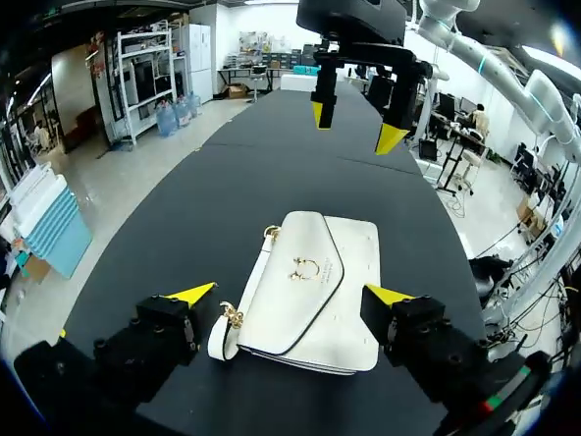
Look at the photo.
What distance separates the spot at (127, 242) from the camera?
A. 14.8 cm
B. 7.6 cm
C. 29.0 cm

C

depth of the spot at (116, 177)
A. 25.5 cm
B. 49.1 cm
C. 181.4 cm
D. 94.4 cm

C

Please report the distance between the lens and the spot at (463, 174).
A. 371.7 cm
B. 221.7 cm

B

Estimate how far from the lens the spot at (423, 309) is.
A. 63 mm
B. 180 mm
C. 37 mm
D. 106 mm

A

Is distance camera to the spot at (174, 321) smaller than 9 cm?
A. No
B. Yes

B

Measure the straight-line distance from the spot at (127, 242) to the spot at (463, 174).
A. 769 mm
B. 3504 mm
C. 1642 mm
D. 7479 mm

B

